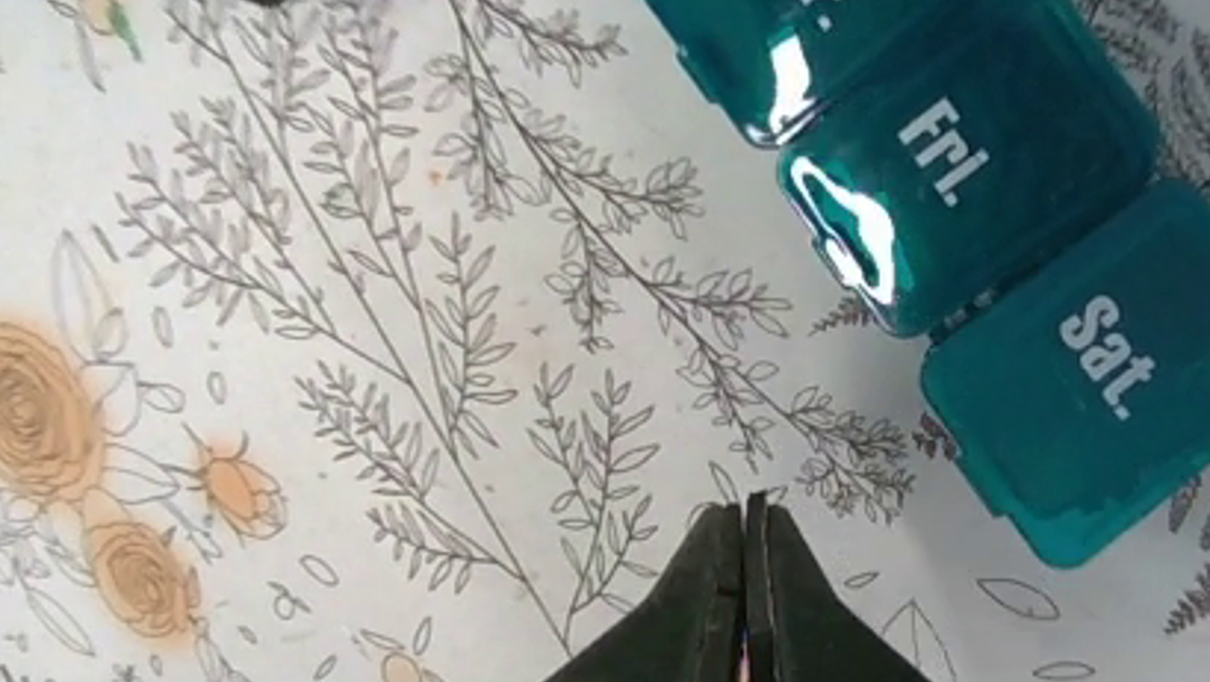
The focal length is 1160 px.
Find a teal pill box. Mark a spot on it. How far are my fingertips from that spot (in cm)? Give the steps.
Where the fingertips would meet: at (745, 531), depth ≈ 14.9 cm
Teal pill box: at (987, 149), depth ≈ 13.1 cm
Forward = object depth - fingertip depth = 13.1 - 14.9 = -1.8 cm
Right of the fingertips ≈ 2.7 cm
Down from the fingertips ≈ -4.5 cm
Distance = sqrt(forward^2 + right^2 + down^2) = sqrt((-1.8)^2 + 2.7^2 + (-4.5)^2) = 5.5 cm
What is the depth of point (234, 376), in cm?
21.5
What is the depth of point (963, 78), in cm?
13.0
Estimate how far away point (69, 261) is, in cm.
22.1
